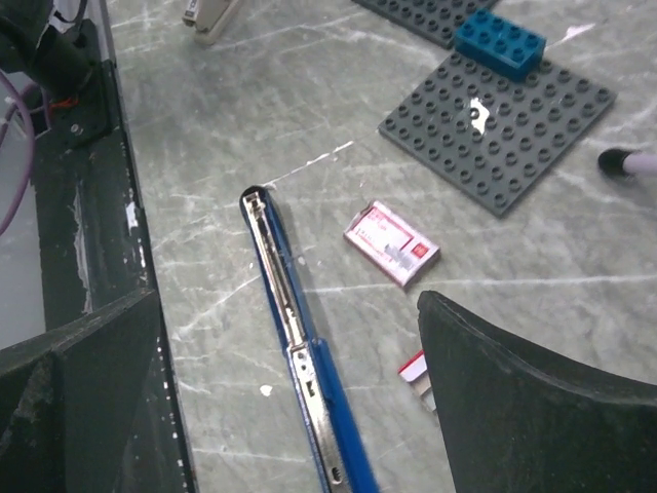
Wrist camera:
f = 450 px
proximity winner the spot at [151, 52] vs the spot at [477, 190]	the spot at [477, 190]
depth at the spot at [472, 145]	35.8 centimeters
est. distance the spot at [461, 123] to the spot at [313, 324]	20.0 centimeters
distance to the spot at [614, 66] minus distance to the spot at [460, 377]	24.9 centimeters
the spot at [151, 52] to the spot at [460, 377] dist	54.3 centimeters
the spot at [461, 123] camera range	36.5 centimeters
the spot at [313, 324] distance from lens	34.9 centimeters
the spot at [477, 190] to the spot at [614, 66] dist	15.1 centimeters
